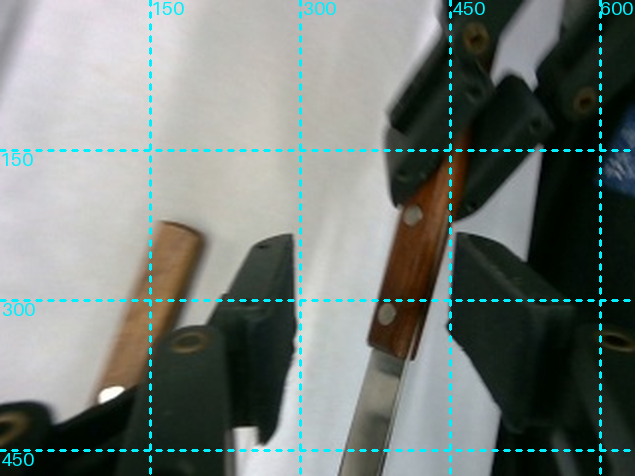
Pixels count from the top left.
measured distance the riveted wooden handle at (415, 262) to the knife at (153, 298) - 4 inches
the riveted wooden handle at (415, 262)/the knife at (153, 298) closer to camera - the riveted wooden handle
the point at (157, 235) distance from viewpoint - 6 inches
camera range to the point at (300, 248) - 7 inches
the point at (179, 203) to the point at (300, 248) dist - 2 inches
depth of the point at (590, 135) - 9 inches
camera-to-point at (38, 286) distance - 6 inches
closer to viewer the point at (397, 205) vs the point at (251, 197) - the point at (397, 205)
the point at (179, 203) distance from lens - 7 inches
